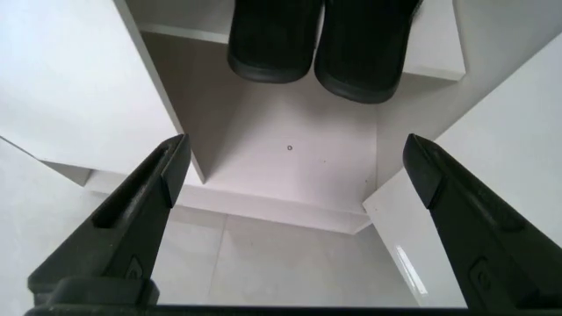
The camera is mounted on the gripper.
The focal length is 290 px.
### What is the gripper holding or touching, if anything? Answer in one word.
Nothing

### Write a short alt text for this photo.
Gripper's view of an open white cabinet with a pair of black objects on a shelf.

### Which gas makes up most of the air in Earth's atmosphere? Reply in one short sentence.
Nitrogen makes up most of Earth's atmosphere.

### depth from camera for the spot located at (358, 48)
approx. 25.0 cm

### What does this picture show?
A robot gripper's open black fingers face a white cabinet with its doors open and two dark, rounded objects side by side on a shelf.

